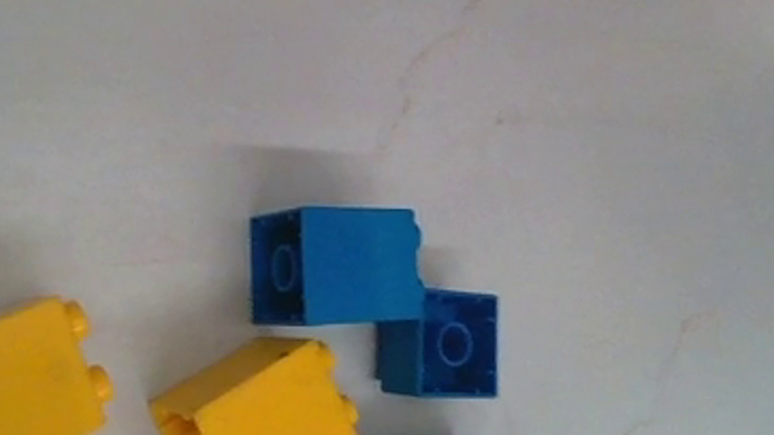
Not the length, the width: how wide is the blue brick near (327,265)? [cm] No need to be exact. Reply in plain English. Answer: The true width of the blue brick near (327,265) is 3 cm.
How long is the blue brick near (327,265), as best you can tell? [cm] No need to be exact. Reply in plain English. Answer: The span of the blue brick near (327,265) along its longest direction is 5 cm.
